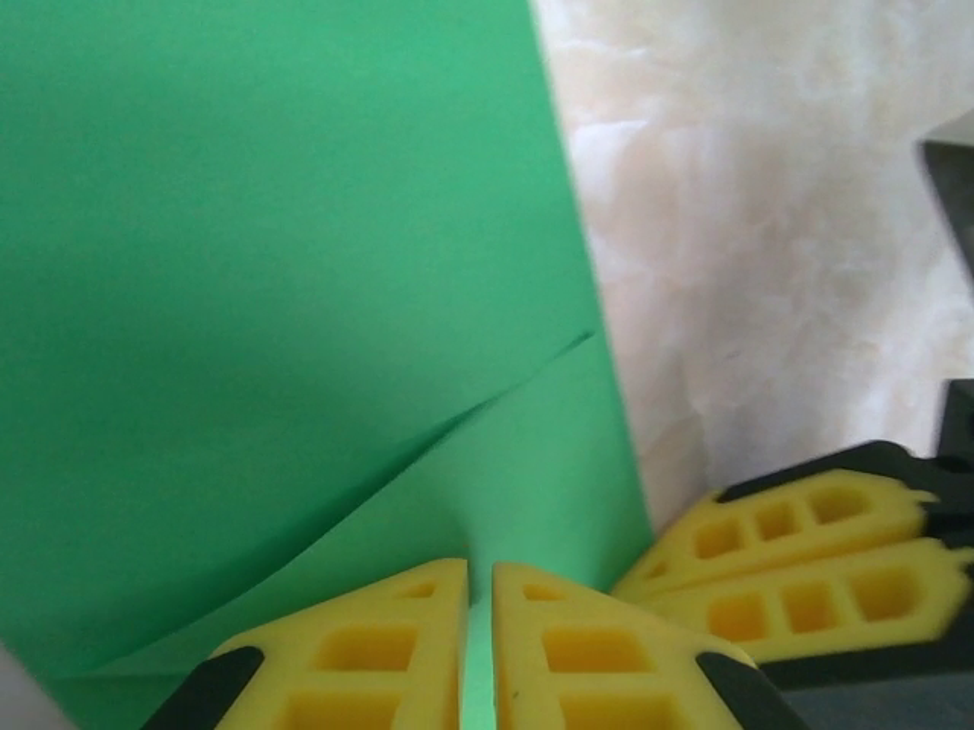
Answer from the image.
<question>Is the paper @ (274,274) rightward of where the gripper currently is?</question>
<answer>No.</answer>
<question>up/down in my cam frame to face the paper @ (274,274)
Tell me briefly.</question>
<answer>Going by the hand-eye camera, the hand must shift toward the paper @ (274,274) up.</answer>
<question>the depth at the paper @ (274,274)? Tell me briefly.</question>
<answer>From the viewpoint of this photo, the paper @ (274,274) is 0.076 m away.</answer>
